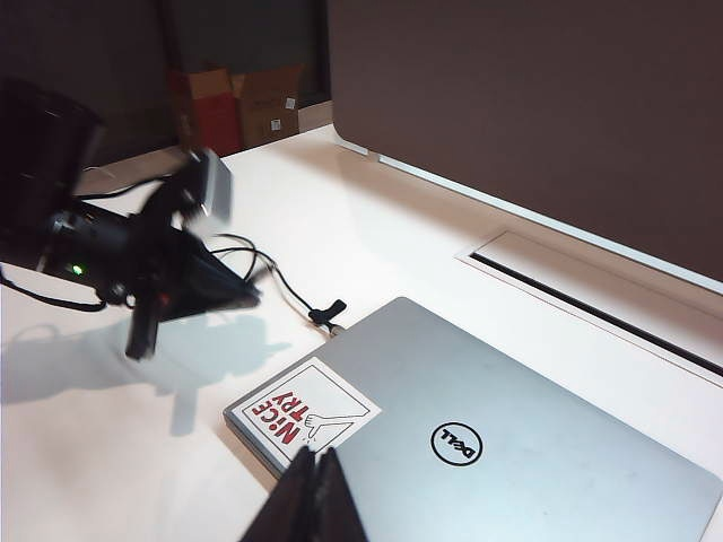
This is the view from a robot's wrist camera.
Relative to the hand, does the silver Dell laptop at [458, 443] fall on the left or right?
right

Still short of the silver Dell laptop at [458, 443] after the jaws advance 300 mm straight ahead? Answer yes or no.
no

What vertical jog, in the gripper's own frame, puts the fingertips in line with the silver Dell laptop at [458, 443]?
down: 250 mm

